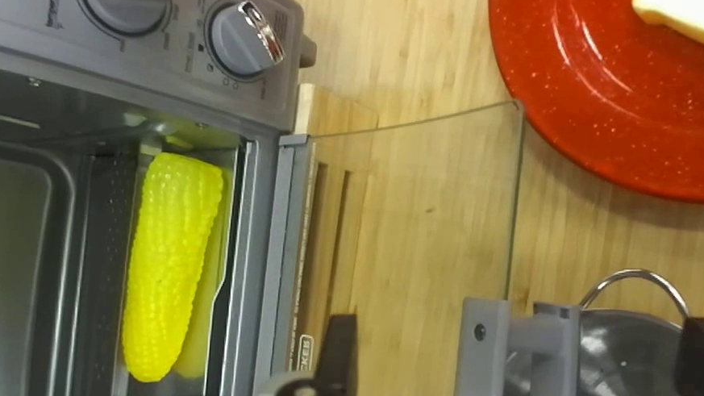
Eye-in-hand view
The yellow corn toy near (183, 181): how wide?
approx. 1.8 in

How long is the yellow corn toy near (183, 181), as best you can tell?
approx. 6.2 in

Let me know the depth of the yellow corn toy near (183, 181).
approx. 14.9 in

